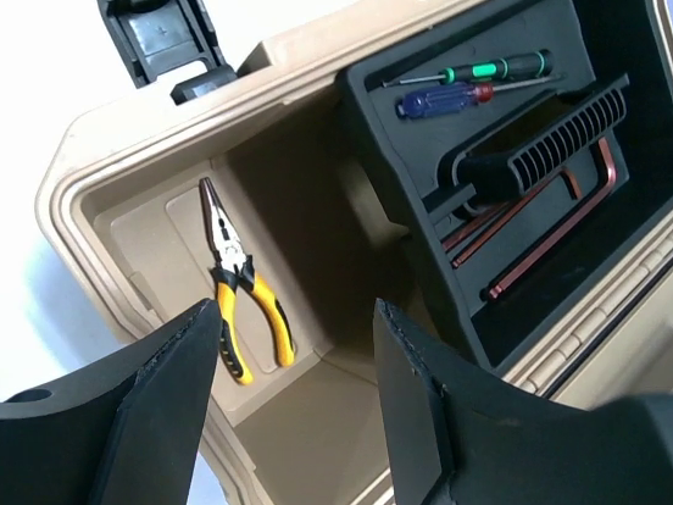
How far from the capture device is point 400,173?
255 mm

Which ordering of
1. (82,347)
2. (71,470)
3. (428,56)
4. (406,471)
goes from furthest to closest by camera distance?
(82,347) → (428,56) → (406,471) → (71,470)

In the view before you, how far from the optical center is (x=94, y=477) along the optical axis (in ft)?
0.213

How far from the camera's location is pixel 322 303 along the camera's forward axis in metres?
0.421

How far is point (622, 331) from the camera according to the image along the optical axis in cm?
32.7

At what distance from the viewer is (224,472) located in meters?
0.214

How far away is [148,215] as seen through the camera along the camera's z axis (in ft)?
1.155

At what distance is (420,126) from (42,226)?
9.17 inches

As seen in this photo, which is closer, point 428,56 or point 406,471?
point 406,471

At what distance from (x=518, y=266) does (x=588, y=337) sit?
67 mm

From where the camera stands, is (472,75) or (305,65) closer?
(305,65)

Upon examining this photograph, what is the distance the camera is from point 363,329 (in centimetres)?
42.0

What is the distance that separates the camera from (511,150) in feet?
0.977

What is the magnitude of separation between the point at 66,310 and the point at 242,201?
0.500 feet

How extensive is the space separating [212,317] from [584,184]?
36.7 cm

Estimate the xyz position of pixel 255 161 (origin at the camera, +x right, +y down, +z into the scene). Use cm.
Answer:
(-6.7, -7.4, 39.0)

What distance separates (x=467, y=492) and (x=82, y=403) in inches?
2.20

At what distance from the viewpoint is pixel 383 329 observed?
0.133 metres

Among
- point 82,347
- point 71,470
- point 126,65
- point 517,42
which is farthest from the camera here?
point 517,42

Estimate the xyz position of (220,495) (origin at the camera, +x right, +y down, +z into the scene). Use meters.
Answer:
(-0.096, 0.200, 0.383)

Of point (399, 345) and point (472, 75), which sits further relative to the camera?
point (472, 75)

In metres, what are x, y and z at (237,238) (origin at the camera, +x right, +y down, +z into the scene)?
(-0.081, -0.011, 0.384)

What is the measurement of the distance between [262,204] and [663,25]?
0.338 metres
